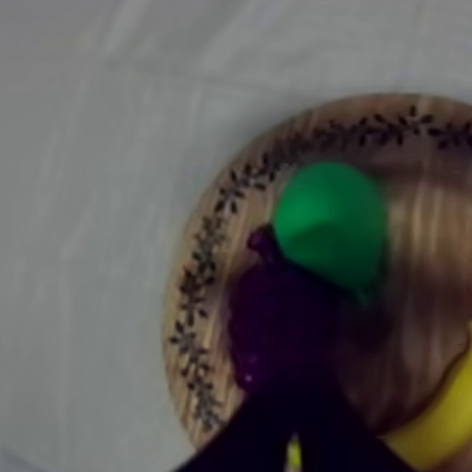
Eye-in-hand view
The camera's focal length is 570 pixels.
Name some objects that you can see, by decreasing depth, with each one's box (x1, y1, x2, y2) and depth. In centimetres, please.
1. purple toy grapes: [227, 227, 344, 392]; 32.4 cm
2. green toy fruit: [272, 163, 386, 297]; 31.3 cm

